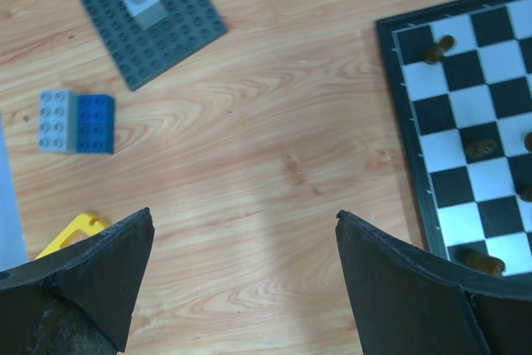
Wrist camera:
Measured against the claw, the blue block at [96, 105] lies left.
The forward offset of the dark grey studded baseplate at [148, 50] from the gripper's fingertips along the tool axis is 25.3 centimeters.
The arm's lateral step to align the jaws with the board at [474, 97] is 21.7 centimeters to the right.
